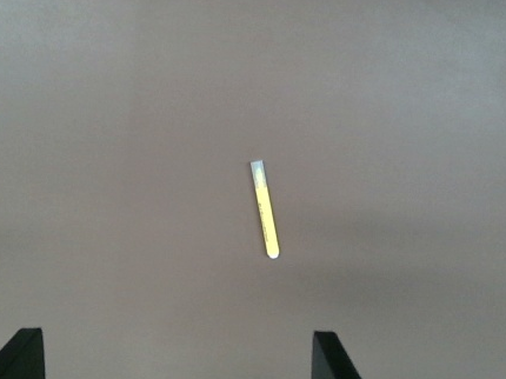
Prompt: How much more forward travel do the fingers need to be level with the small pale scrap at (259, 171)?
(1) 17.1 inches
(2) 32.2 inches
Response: 1

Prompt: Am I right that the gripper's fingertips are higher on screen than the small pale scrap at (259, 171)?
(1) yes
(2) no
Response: 2

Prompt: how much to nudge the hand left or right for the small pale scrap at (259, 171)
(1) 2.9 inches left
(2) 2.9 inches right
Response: 2

